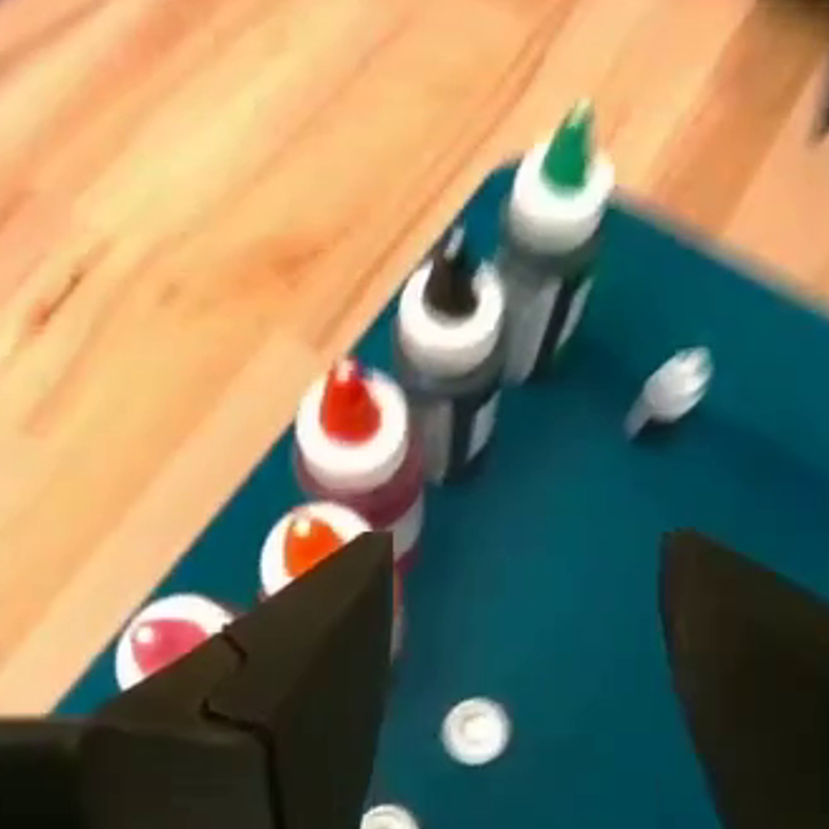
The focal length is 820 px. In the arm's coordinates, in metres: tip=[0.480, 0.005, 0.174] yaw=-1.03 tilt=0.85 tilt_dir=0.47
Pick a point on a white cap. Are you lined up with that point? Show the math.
White cap: at (480, 721)
Where the gripper would land, going straight down: (448, 745)
Error right in the image ≈ 0.010 m
Error up in the image ≈ 0.007 m
Image right, in the arm's axes = (cos(yaw), sin(yaw)) = (cos(-1.03), sin(-1.03)) = (0.515, -0.857)
Image up, in the arm's axes = (-sin(yaw), cos(yaw)) = (0.857, 0.515)
Move = error right × image right + error up × image up = 0.010 × (0.515, -0.857) + 0.007 × (0.857, 0.515) = (0.011, -0.005) m
New position = tip + move = (0.480, 0.005) + (0.011, -0.005) = (0.491, 0.000) m
Length of the move = √(0.011² + (-0.005)²) = 0.012 m
Lined up (within 0.02 m)? 0.012 < 0.02, so yes
